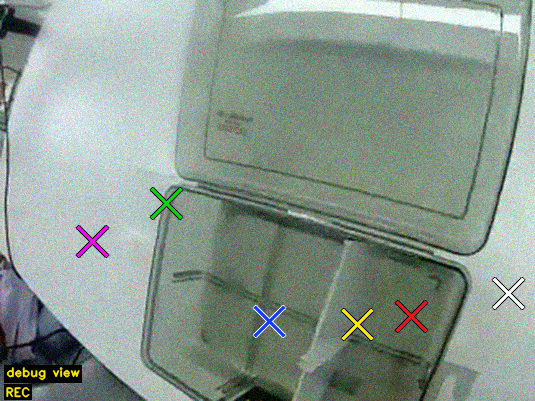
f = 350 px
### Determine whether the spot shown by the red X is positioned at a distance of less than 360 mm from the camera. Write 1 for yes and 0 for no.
1

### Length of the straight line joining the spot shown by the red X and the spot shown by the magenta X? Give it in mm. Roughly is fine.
about 298 mm

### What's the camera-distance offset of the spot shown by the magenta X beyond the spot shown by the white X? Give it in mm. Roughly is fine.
about 177 mm

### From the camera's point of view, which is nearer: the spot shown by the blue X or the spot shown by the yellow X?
the spot shown by the yellow X

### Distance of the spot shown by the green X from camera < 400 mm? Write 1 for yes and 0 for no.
1

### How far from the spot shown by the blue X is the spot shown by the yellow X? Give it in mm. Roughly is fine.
about 57 mm

